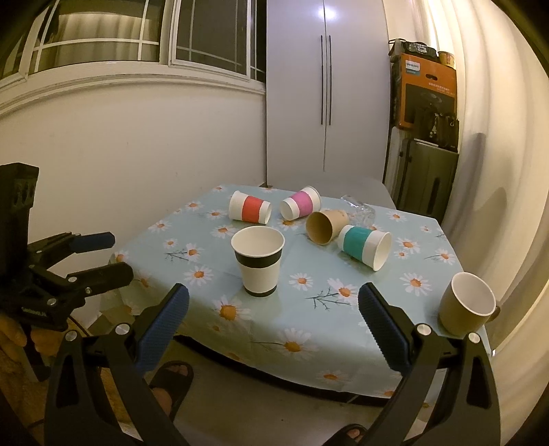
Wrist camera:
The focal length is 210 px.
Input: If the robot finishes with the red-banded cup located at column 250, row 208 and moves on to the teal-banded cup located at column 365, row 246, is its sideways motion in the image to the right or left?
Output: right
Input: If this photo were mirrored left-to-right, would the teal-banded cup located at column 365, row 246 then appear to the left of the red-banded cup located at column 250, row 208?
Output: yes
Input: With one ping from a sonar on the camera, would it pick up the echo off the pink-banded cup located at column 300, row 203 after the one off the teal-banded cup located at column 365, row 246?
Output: yes
